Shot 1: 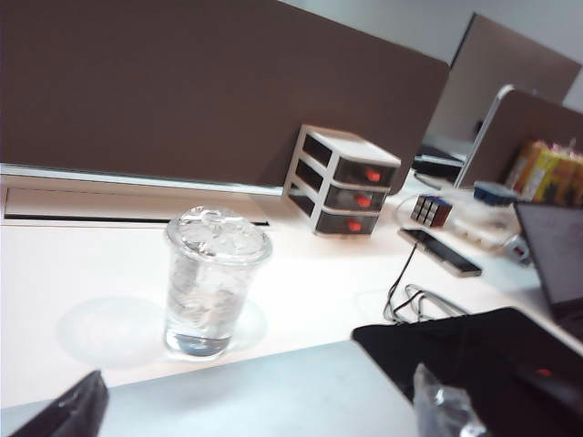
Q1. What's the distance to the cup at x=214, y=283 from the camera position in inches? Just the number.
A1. 13.6

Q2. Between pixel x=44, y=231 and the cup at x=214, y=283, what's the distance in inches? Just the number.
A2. 11.3

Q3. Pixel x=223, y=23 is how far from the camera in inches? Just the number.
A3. 24.8

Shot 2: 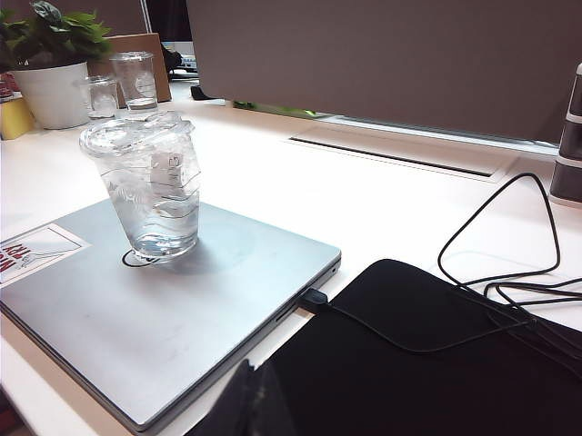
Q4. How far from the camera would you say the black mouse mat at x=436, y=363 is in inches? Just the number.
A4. 11.2

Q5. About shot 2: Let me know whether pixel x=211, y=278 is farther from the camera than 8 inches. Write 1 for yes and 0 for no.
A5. 1

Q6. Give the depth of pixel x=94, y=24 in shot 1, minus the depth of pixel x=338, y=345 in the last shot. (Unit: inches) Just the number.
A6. 9.9

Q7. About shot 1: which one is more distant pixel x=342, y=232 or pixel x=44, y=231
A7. pixel x=342, y=232

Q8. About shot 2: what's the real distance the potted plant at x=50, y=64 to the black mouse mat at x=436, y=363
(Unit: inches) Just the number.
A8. 38.0

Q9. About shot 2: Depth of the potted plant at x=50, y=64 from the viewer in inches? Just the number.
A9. 34.9

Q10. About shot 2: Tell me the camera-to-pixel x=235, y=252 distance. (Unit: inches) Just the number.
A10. 15.8

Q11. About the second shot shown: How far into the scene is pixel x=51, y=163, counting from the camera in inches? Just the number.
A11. 28.9

